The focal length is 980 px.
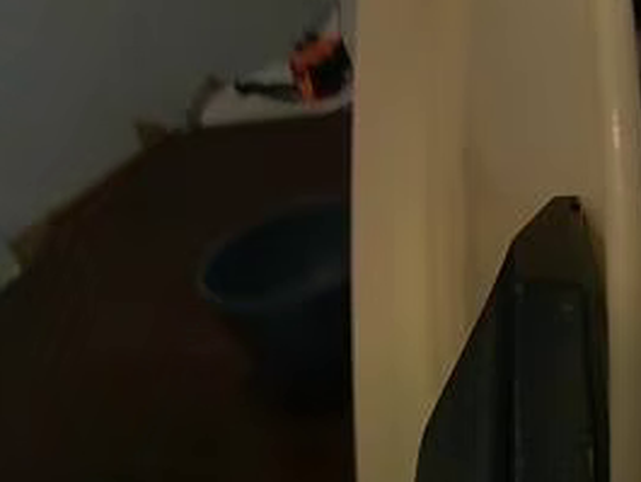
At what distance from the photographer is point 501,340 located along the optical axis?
0.267 feet

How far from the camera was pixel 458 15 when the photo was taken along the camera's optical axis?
188mm

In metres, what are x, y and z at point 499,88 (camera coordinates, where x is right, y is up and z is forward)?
(0.031, 0.026, 0.165)

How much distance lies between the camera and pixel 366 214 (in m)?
0.23

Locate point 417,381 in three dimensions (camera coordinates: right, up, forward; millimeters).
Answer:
(21, -30, 215)

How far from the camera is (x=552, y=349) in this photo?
76 mm

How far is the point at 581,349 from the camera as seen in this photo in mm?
75

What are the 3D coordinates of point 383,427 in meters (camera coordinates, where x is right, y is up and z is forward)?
(0.014, -0.040, 0.219)

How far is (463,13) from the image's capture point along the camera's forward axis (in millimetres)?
184

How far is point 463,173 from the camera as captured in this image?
0.20 metres

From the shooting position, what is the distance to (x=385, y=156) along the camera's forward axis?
0.22 meters

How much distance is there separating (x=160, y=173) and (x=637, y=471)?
2.593 feet

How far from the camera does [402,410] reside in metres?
0.21
